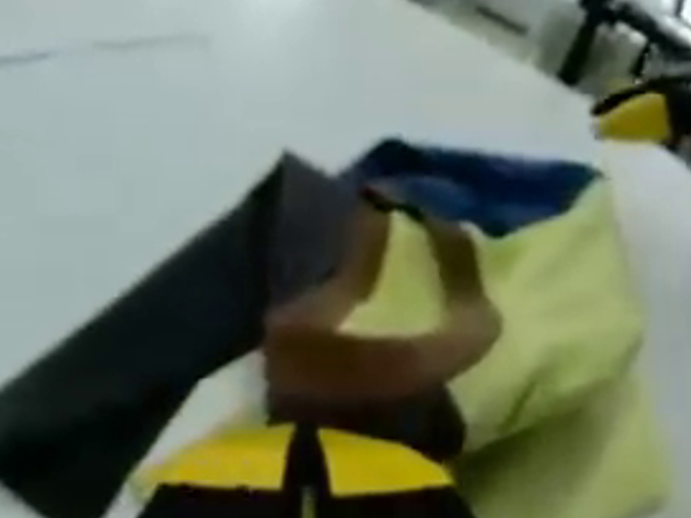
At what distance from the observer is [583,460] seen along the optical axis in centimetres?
21.0

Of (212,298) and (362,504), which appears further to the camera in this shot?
(212,298)

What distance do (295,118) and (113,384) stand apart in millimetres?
252

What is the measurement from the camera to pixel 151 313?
0.678 ft

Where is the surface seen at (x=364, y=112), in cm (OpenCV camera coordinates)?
(1.6, -11.4, 41.3)

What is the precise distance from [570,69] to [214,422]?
93.7cm

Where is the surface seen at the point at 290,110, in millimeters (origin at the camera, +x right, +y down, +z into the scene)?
(-39, -108, 381)

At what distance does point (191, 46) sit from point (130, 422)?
353 mm

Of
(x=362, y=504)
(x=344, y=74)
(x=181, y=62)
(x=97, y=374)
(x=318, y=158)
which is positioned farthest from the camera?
(x=344, y=74)

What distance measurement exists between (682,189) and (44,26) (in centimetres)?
67.0

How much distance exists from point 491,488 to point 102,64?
375mm

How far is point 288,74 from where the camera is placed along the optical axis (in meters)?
0.429

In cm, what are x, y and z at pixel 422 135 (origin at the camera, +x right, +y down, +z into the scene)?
(6.1, -9.5, 40.9)

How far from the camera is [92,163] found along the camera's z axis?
0.884 feet

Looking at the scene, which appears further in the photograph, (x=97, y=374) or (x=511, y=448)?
(x=511, y=448)

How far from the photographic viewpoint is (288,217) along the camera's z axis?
24.7 cm

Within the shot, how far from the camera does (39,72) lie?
32.7cm

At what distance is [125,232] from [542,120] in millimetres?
446

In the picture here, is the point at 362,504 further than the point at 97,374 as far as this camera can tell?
No

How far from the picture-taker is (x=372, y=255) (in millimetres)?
227

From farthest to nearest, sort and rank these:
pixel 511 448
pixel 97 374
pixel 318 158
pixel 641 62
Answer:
pixel 641 62, pixel 318 158, pixel 511 448, pixel 97 374

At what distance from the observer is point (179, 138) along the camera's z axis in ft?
1.026

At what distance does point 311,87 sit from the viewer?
0.421 m
